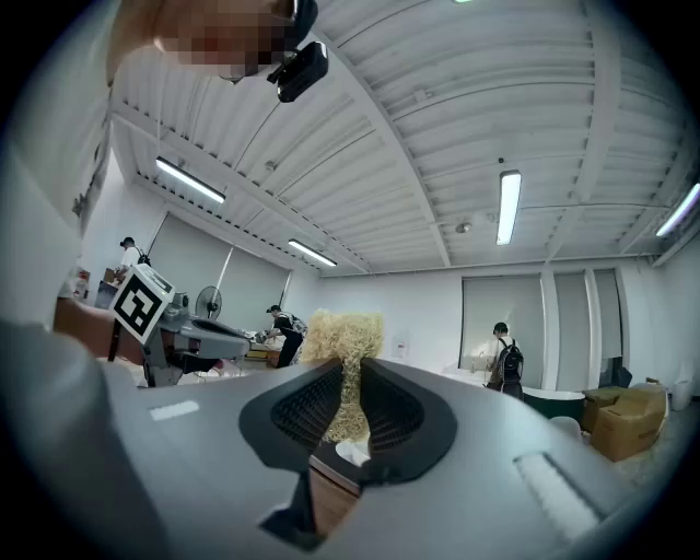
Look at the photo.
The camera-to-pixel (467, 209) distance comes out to 1.67 metres.
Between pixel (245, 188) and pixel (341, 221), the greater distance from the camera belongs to pixel (341, 221).
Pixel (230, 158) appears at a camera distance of 1.44 metres.
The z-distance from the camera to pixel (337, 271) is 4.55 metres.
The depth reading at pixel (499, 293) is 2.29 metres.
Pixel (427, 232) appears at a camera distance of 2.29 metres.
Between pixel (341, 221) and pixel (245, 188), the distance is 1.44 metres.
